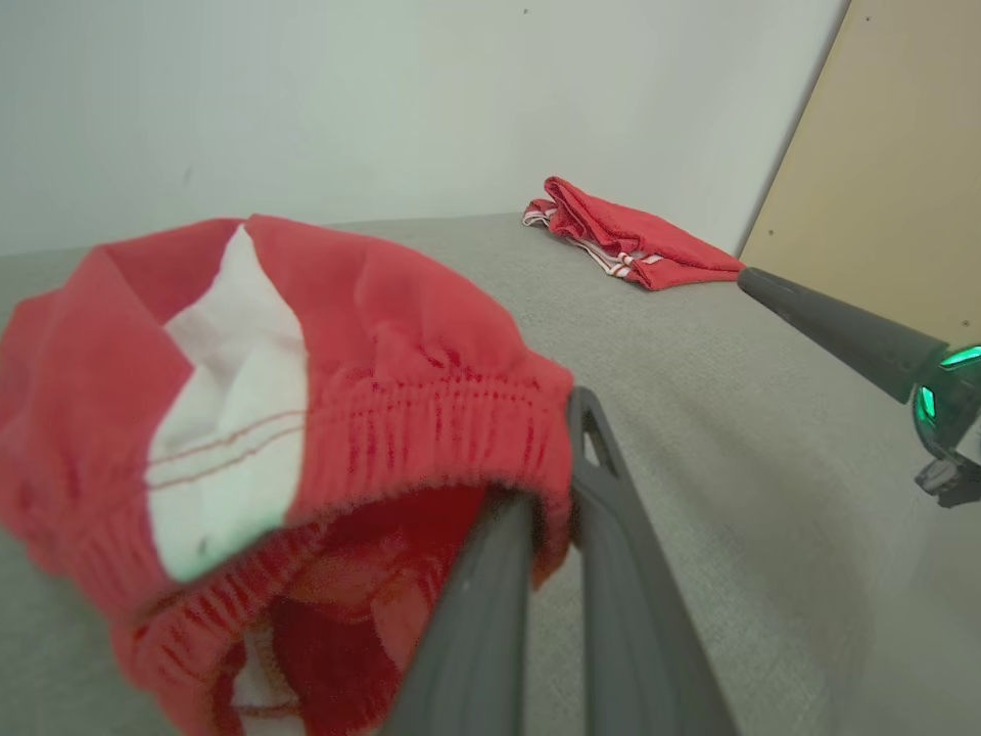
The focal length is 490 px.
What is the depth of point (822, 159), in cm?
113.3
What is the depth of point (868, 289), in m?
1.12
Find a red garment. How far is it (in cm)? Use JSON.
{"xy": [643, 248], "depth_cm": 46.3}
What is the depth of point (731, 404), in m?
0.34
